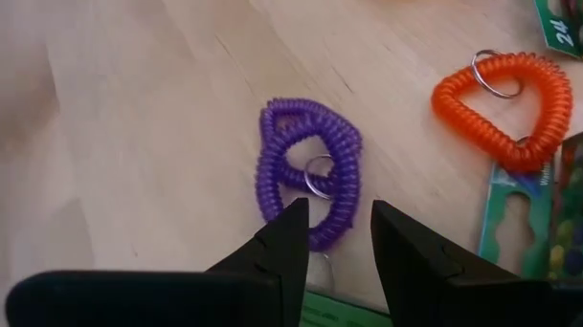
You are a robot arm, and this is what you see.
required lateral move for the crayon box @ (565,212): Right
